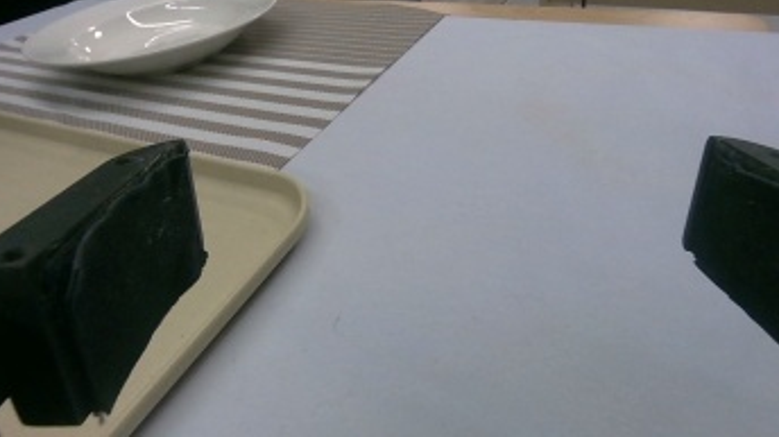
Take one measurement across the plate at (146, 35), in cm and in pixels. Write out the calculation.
Physical span ≈ 18.9 cm
Edges: (33, 62), (274, 2)
Span in the image = √((274 - 33)² + (62 - 2)²) = 248 px
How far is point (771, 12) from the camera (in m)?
1.290
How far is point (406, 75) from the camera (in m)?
0.365
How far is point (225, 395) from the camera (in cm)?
16.8
